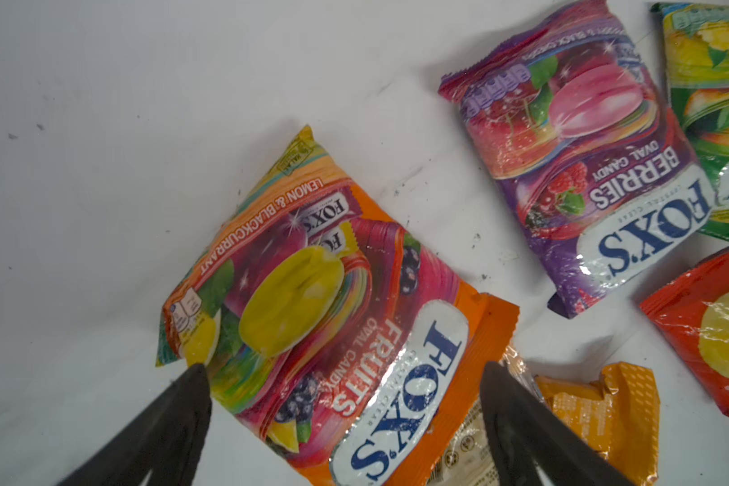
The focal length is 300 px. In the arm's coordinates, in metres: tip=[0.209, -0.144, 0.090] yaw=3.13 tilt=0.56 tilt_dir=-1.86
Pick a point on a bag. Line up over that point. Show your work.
Bag: at (343, 338)
Going straight down, the gripper lands at: (331, 337)
Offset right in the image ~ 0.005 m
Offset up in the image ~ -0.001 m
Image right, in the arm's axes = (cos(yaw), sin(yaw)) = (cos(3.13), sin(3.13)) = (-1.000, 0.012)
Image up, in the arm's axes = (-sin(yaw), cos(yaw)) = (-0.012, -1.000)
Move = offset right * image right + offset up * image up = 0.005 * (-1.000, 0.012) + (-0.001) * (-0.012, -1.000) = (-0.005, 0.001) m
Target = tip + move = (0.209, -0.144) + (-0.005, 0.001) = (0.204, -0.143) m
Distance to move = sqrt((-0.005)**2 + 0.001**2) = 0.005 m
Already lined up (within 0.02 m)? 0.005 < 0.02, so yes
